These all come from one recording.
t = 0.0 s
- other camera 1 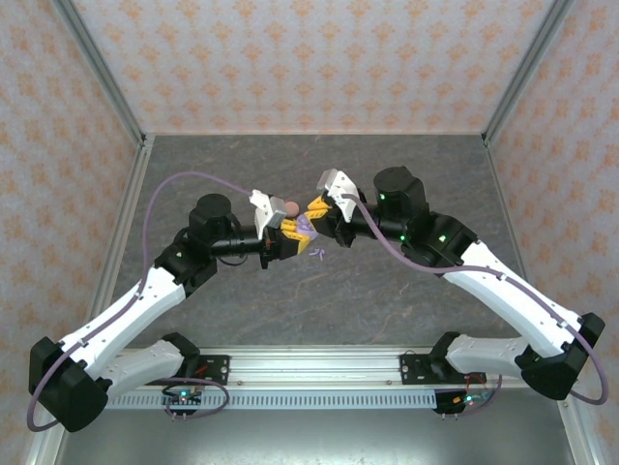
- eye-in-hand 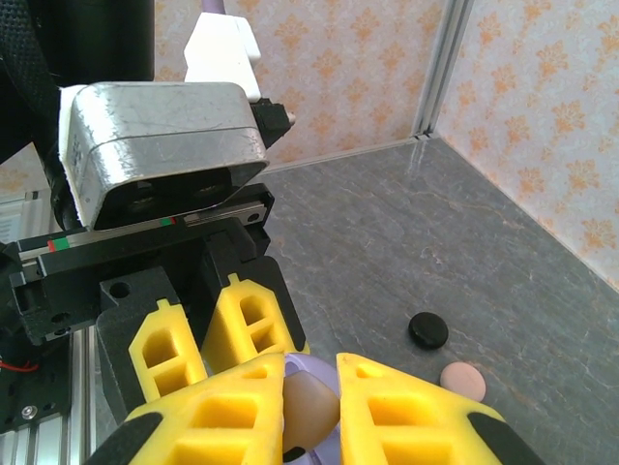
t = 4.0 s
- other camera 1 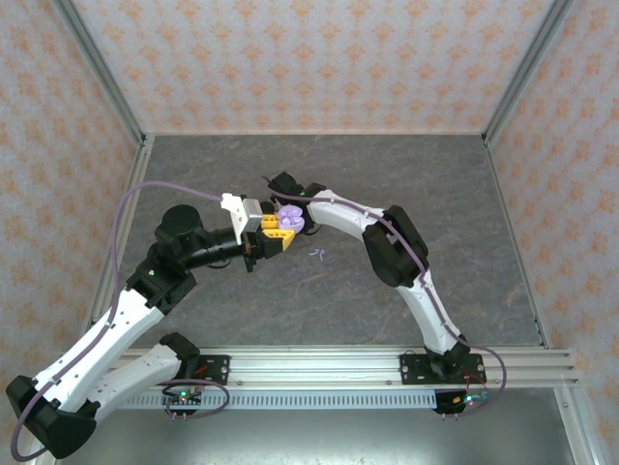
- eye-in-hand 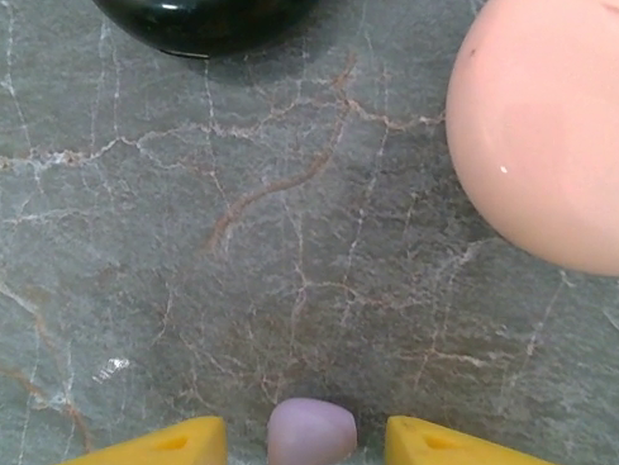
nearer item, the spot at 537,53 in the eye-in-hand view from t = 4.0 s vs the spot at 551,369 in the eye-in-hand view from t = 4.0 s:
spot at 537,53 in the eye-in-hand view from t = 4.0 s
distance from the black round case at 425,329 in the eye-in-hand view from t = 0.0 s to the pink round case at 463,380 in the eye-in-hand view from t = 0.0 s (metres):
0.070
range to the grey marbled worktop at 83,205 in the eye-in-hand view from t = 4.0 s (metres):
0.103
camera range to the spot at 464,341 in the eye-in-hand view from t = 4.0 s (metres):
0.090
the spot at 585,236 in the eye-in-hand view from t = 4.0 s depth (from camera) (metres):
0.069
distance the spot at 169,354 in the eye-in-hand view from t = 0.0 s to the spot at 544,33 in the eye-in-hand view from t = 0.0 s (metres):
0.716
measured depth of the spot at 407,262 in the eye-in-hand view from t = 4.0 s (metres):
0.091
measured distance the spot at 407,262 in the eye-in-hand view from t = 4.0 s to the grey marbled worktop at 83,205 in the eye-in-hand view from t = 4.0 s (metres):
0.067
